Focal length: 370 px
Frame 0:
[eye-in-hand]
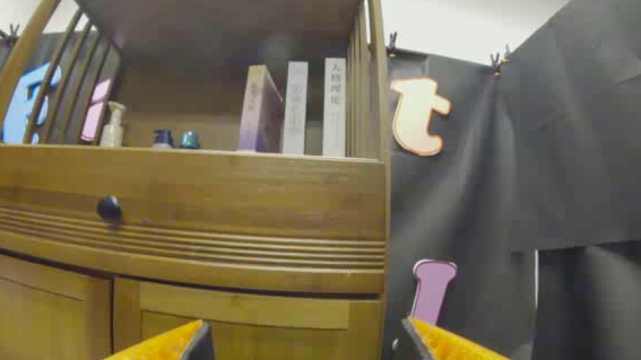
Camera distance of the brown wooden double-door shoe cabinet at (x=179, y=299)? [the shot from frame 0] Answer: 32.3 cm
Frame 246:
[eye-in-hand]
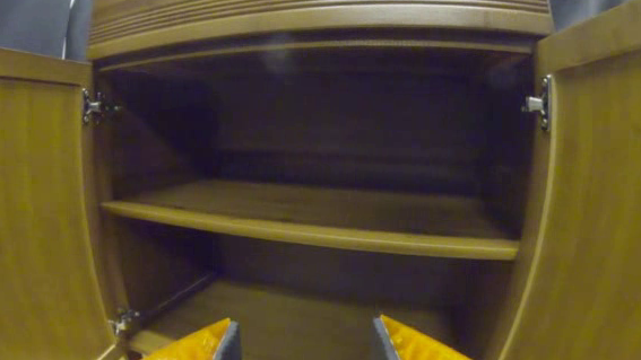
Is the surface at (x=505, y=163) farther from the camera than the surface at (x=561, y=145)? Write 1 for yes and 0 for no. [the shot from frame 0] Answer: 1
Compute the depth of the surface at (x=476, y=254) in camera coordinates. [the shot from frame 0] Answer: 93.3 cm
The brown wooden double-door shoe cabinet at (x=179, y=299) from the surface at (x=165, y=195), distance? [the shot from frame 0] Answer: 11.8 cm
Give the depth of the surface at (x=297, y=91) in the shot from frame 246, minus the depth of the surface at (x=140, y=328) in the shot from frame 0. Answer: 33.5 cm
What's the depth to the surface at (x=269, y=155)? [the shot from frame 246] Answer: 68.1 cm
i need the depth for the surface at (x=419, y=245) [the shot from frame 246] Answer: 33.9 cm
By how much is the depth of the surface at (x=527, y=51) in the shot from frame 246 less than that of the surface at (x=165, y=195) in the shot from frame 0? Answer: 6.9 cm
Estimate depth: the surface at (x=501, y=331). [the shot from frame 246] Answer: 30.5 cm
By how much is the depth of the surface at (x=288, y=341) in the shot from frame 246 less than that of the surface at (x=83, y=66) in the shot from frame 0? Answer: 13.0 cm
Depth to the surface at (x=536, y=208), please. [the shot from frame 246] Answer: 27.2 cm
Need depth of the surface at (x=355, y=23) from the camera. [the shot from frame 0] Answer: 64.3 cm
